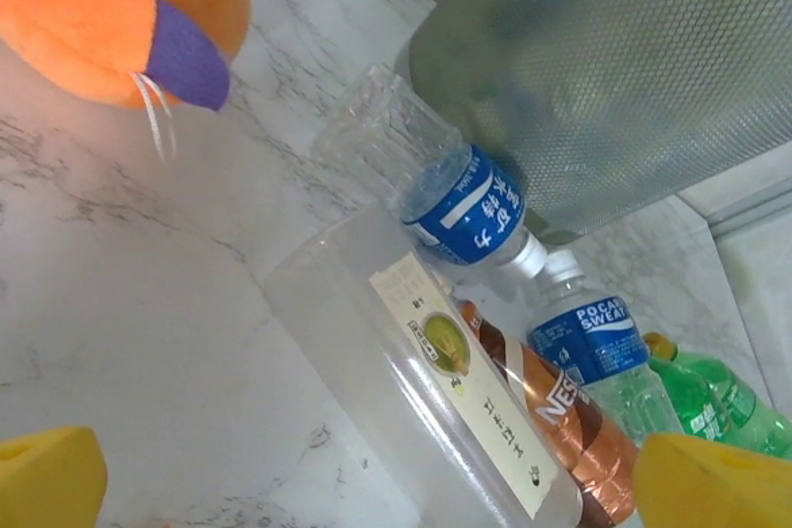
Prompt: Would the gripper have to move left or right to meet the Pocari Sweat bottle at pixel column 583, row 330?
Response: Right.

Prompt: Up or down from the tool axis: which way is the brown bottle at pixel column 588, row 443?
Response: Down.

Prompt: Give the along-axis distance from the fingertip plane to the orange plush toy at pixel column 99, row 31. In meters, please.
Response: 0.126 m.

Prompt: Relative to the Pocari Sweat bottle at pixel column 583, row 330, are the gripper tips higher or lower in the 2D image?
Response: Lower.

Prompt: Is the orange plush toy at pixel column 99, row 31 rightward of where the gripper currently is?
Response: Nope.

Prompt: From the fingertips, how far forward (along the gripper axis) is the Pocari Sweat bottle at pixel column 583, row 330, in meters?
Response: 0.208 m.

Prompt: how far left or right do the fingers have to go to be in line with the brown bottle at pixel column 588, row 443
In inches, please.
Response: Right by 4.3 in.

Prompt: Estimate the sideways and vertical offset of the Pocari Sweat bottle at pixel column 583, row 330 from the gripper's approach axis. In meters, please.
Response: Right by 0.132 m and down by 0.109 m.

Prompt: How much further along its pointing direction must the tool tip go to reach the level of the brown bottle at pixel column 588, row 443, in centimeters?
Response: 12.7 cm.

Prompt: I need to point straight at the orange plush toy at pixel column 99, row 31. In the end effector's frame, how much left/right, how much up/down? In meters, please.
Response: Left by 0.092 m and up by 0.063 m.

